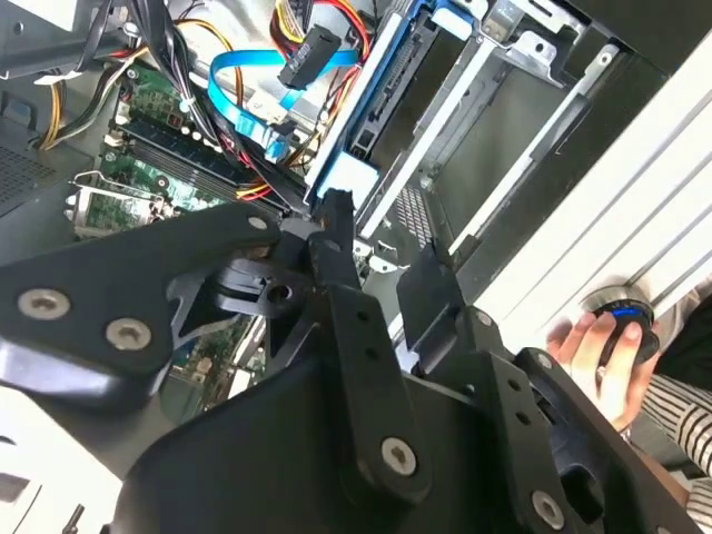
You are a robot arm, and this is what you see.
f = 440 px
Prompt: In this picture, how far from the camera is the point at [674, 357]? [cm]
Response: Roughly 70.6cm.

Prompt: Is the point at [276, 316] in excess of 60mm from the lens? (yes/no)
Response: yes

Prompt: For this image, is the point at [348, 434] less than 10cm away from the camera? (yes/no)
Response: yes

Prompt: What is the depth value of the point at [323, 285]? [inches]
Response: Its depth is about 4.0in.

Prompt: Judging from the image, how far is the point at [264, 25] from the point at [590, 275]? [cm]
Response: Roughly 36.3cm.

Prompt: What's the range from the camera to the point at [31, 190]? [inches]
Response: I'd say 11.9in.

